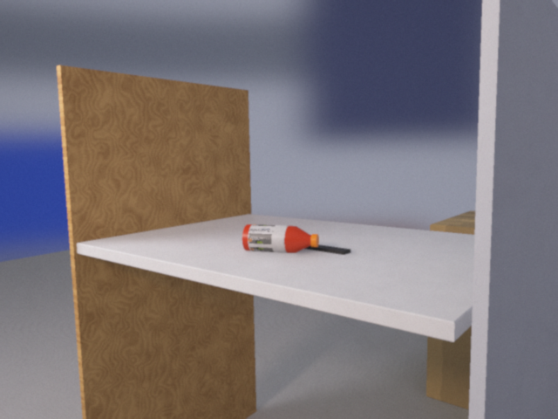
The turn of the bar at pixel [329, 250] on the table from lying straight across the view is 41 degrees.
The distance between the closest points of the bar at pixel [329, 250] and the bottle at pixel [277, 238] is 0.022 metres.
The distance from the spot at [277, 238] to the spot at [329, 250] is 0.126 metres.
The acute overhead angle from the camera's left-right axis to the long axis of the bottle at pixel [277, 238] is 18 degrees.
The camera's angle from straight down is 83 degrees.
